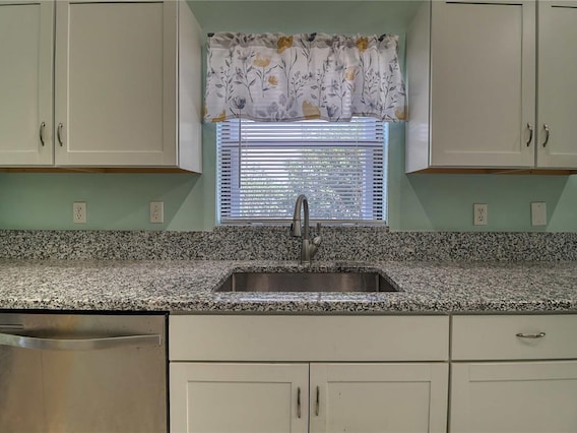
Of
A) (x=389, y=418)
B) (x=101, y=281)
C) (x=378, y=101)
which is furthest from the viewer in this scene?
(x=378, y=101)

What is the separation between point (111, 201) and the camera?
1829 millimetres

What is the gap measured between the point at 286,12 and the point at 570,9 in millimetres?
1254

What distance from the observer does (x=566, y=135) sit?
4.73ft

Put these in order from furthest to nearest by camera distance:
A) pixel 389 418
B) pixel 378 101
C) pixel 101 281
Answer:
pixel 378 101
pixel 101 281
pixel 389 418

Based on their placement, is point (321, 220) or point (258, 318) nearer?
point (258, 318)

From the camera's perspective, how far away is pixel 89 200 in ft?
6.01

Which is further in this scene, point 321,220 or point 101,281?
point 321,220

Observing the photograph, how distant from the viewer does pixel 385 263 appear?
170cm

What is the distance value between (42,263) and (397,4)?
2122 mm

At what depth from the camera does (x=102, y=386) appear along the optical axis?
3.75ft

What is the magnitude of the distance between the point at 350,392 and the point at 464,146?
3.51 ft

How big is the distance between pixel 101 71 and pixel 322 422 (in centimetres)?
159

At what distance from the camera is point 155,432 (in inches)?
45.3

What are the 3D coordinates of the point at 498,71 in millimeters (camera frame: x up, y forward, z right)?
(606, 1434, 878)

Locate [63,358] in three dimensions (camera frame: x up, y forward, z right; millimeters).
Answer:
(-452, 1147, -716)

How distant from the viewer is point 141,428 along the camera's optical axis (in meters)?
1.15

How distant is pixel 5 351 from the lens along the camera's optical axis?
117 centimetres

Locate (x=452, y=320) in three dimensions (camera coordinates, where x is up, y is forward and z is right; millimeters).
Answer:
(-336, 1111, 530)

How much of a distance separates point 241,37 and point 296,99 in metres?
0.41

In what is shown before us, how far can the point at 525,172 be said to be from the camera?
1.69 meters

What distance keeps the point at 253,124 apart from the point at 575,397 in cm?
172

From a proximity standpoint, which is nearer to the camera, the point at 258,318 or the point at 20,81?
the point at 258,318
